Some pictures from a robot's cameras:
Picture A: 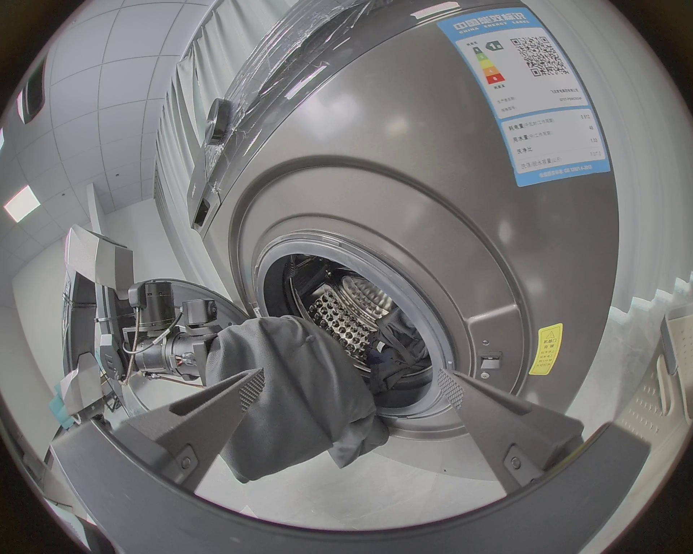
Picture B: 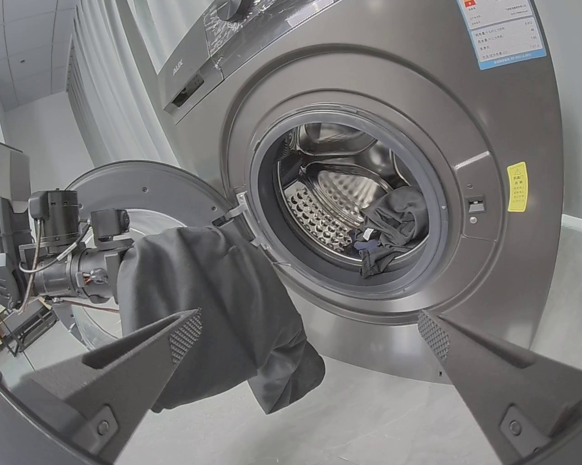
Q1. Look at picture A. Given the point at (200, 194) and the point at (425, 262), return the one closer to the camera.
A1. point at (425, 262)

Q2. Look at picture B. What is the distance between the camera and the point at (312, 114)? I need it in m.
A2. 0.262

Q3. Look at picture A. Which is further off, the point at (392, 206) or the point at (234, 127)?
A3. point at (234, 127)

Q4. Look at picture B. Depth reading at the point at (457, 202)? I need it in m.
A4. 0.227

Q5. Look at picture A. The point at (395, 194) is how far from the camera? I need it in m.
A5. 0.120

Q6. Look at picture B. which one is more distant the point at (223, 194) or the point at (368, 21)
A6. point at (223, 194)

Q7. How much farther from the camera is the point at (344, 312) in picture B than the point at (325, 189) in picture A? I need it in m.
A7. 0.317

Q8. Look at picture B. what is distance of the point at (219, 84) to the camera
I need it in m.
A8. 0.310

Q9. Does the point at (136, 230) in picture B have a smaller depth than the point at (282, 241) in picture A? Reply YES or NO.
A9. NO

